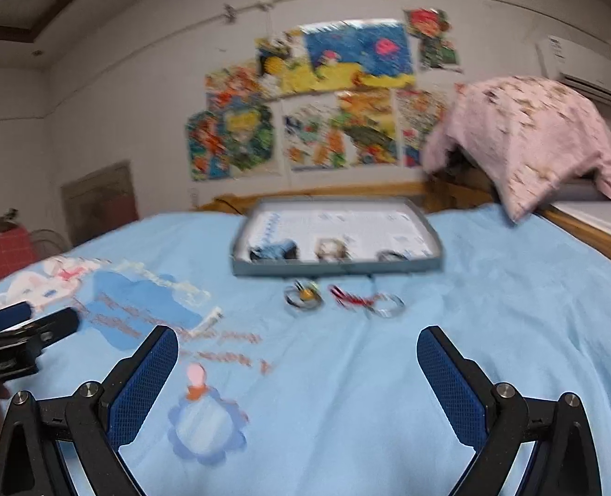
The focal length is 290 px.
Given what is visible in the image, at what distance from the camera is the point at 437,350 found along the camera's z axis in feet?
0.286

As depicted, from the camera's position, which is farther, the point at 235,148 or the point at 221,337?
the point at 235,148

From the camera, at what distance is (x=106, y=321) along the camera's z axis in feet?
0.967

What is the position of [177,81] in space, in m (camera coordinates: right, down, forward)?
(-0.714, -0.943, 1.286)

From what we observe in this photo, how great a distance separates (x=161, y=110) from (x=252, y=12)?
76.0cm

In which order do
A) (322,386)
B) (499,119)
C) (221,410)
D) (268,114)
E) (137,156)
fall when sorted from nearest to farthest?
(221,410)
(322,386)
(499,119)
(268,114)
(137,156)

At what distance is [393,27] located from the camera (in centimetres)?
103.0

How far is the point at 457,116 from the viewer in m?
0.654

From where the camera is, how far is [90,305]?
319 millimetres

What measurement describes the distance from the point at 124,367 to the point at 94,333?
0.290 m

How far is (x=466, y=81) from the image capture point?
104.5cm

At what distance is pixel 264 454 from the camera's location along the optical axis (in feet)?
0.478

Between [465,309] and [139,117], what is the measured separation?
184.0cm

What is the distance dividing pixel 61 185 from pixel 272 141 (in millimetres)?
1872

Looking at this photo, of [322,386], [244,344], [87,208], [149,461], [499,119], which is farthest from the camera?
[87,208]

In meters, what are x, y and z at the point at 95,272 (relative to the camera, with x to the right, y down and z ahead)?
(-0.349, 0.042, 0.379)

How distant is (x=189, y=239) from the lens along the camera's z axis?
0.521m

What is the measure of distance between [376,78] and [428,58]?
0.296 m

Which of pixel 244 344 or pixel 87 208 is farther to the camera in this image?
pixel 87 208

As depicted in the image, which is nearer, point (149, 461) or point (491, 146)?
point (149, 461)

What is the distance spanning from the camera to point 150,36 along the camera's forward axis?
1208 mm

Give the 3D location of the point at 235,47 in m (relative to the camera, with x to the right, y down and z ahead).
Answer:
(-0.355, -1.048, 1.185)

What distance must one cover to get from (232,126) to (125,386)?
4.773 ft
